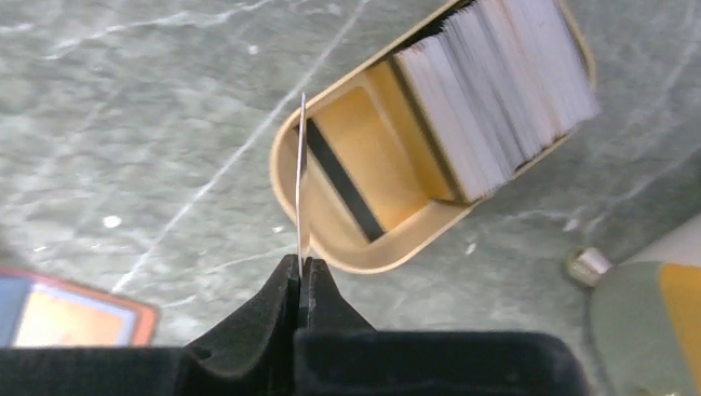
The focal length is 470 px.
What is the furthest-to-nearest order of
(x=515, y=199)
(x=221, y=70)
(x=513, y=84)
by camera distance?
(x=515, y=199) > (x=221, y=70) > (x=513, y=84)

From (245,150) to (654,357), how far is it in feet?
0.85

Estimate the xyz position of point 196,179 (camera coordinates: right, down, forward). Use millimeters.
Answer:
(-93, -11, 276)

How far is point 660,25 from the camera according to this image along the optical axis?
33.0 cm

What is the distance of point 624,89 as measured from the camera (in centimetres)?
33.0

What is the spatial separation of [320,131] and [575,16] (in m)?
0.18

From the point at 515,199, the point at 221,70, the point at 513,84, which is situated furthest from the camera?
the point at 515,199

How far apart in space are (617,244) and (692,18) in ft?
0.53

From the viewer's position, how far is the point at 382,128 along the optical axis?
292mm

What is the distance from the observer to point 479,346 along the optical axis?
0.111 ft

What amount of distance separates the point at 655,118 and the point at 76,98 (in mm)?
376

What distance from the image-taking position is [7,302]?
0.26 meters

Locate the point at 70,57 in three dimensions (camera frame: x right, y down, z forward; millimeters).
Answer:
(-157, -79, 254)

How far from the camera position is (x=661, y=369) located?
263 mm

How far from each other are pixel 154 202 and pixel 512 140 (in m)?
0.20

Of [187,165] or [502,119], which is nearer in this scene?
[502,119]

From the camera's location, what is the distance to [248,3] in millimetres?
272

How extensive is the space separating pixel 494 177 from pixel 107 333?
0.796ft

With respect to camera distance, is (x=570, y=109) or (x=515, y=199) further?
(x=515, y=199)

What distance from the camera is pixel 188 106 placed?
27.1 centimetres

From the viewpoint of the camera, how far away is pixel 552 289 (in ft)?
1.10

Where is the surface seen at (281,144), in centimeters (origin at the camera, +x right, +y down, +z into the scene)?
(-4.1, -3.2, 27.5)
